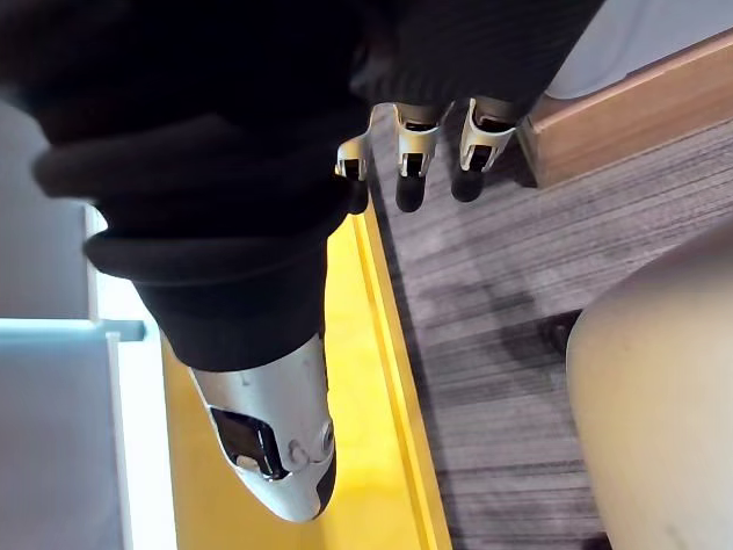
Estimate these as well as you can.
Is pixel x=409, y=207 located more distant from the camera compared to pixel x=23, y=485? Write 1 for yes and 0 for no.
0
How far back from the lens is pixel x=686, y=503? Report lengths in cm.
9.0 cm
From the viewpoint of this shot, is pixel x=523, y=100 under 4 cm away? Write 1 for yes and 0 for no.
0
